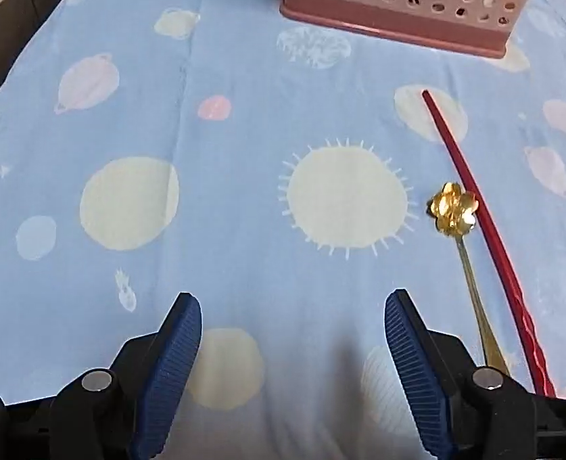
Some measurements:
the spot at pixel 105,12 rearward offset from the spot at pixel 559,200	0.055 m.
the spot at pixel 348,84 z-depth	0.245 m.
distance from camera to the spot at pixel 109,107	0.222 m.
